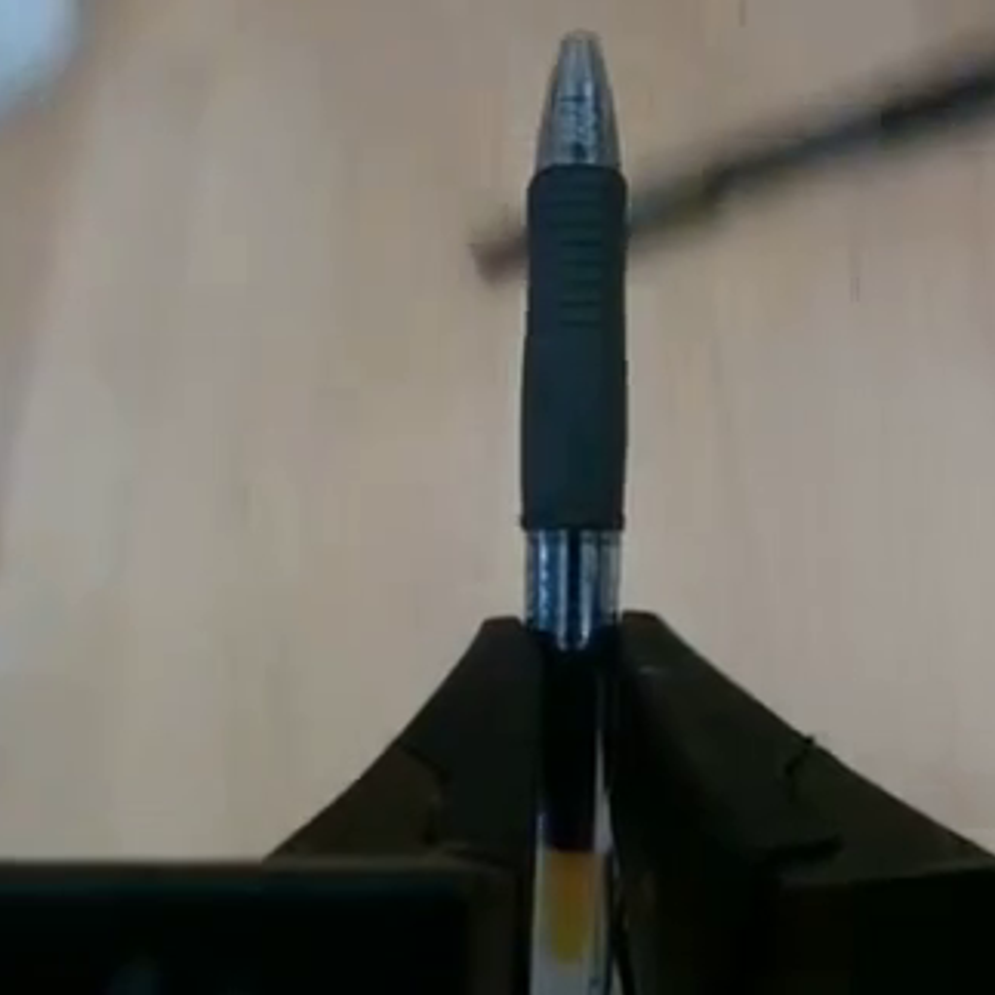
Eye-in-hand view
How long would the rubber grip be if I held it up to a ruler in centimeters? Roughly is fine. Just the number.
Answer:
3
